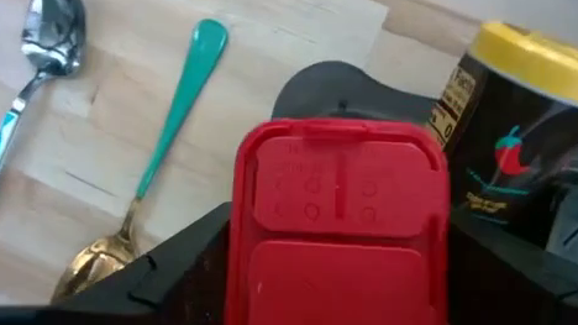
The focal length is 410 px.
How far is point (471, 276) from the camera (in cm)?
8.1
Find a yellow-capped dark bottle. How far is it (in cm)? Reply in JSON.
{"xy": [525, 131], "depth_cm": 13.1}
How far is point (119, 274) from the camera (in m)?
0.07
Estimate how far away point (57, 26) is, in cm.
23.0
